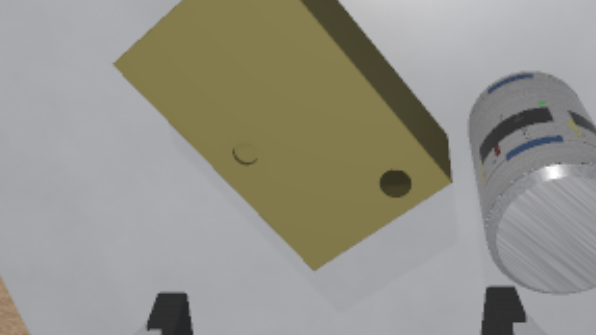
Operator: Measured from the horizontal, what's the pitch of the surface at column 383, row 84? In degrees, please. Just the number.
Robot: 89
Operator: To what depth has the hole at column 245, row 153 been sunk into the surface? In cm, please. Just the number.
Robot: 0.3
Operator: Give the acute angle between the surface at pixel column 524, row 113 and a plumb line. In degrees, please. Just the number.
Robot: 0
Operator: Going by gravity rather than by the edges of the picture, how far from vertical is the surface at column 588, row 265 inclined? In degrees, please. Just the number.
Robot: 90
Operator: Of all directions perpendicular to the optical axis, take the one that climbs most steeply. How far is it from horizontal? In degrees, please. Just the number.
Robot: 29
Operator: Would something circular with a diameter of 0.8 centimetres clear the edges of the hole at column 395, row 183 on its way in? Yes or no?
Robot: Yes
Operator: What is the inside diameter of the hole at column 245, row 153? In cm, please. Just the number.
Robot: 1.3
